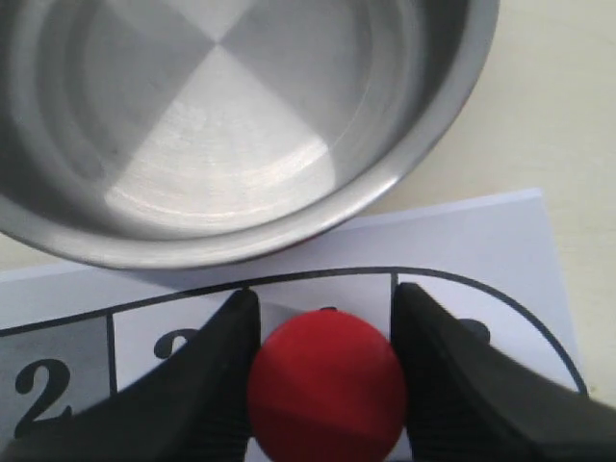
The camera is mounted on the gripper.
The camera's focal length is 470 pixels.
**Quick one: depth of the point at (21, 421)? In centimetres, please. Number only.**
15.3

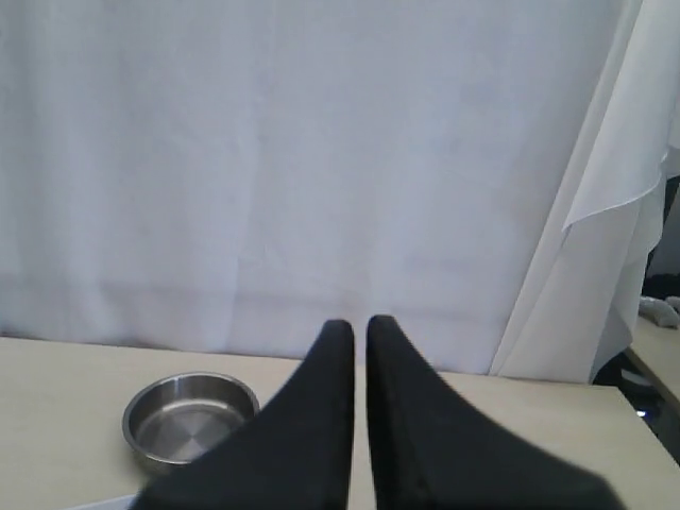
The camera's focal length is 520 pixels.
**Quick one: depth of the point at (604, 40)? In centimetres, please. Number only.**
73.6

